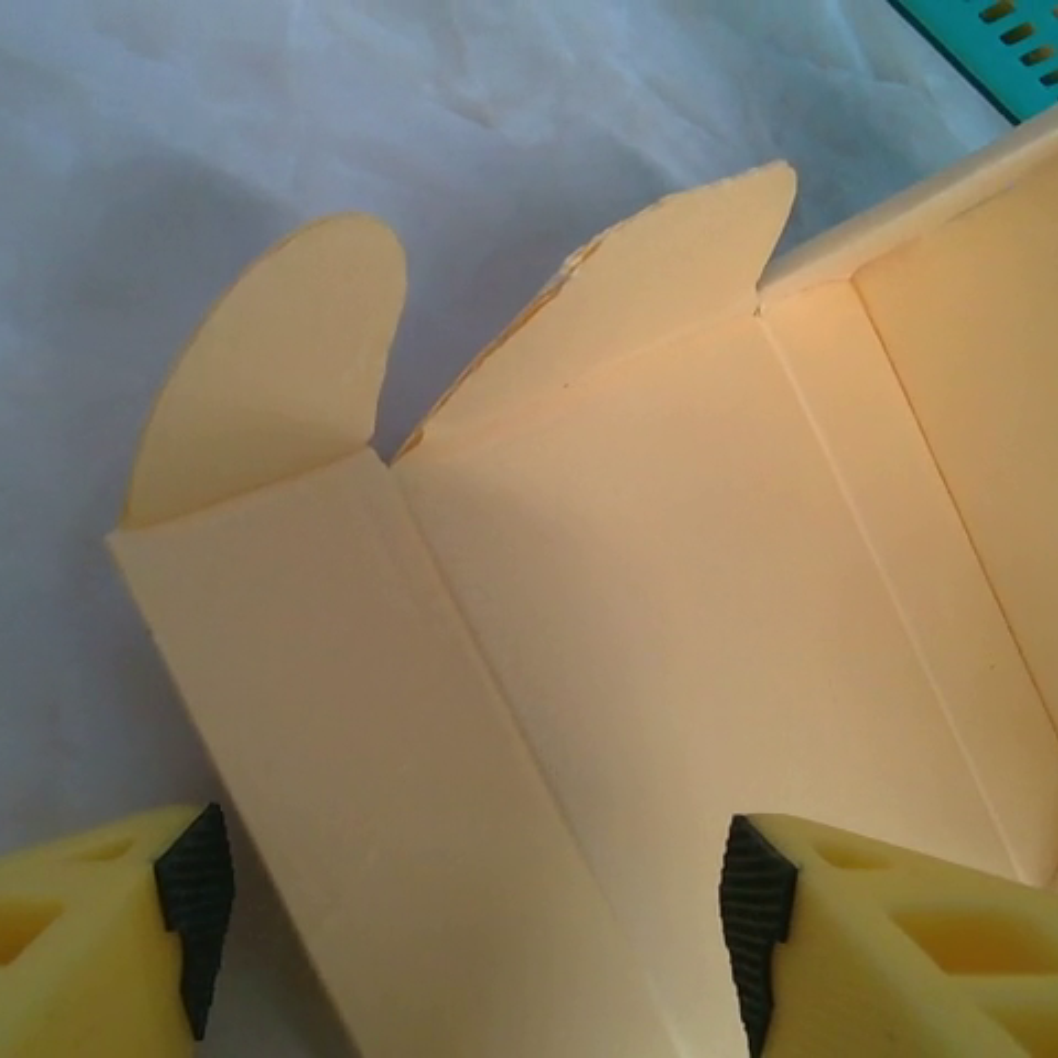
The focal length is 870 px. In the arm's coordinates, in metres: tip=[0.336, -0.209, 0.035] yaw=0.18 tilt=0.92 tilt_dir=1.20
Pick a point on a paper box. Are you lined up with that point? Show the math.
Paper box: at (825, 545)
Spot straight below the gripper: (387, 844)
Gap right in the picture ≈ 0.089 m
Gap up in the picture ≈ 0.053 m
Picture right, in the arm's axes = (cos(yaw), sin(yaw)) = (cos(0.18), sin(0.18)) = (0.984, 0.179)
Picture up, in the arm's axes = (-sin(yaw), cos(yaw)) = (-0.179, 0.984)
Move = gap right × picture right + gap up × picture up = 0.089 × (0.984, 0.179) + 0.053 × (-0.179, 0.984) = (0.078, 0.068) m
Goal = tip + move = (0.336, -0.209) + (0.078, 0.068) = (0.414, -0.141) m
Distance to move = √(0.078² + 0.068²) = 0.103 m
Lined up (within 0.02 m)? 0.103 ≥ 0.02, so no
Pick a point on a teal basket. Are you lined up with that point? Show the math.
Teal basket: at (1026, 54)
Spot straight below the gripper: (387, 844)
Gap right in the picture ≈ 0.187 m
Gap up in the picture ≈ 0.215 m
Picture right, in the arm's axes = (cos(yaw), sin(yaw)) = (cos(0.18), sin(0.18)) = (0.984, 0.179)
Picture up, in the arm's axes = (-sin(yaw), cos(yaw)) = (-0.179, 0.984)
Move = gap right × picture right + gap up × picture up = 0.187 × (0.984, 0.179) + 0.215 × (-0.179, 0.984) = (0.146, 0.245) m
Goal = tip + move = (0.336, -0.209) + (0.146, 0.245) = (0.482, 0.036) m
Distance to move = √(0.146² + 0.245²) = 0.285 m
Lined up (within 0.02 m)? 0.285 ≥ 0.02, so no
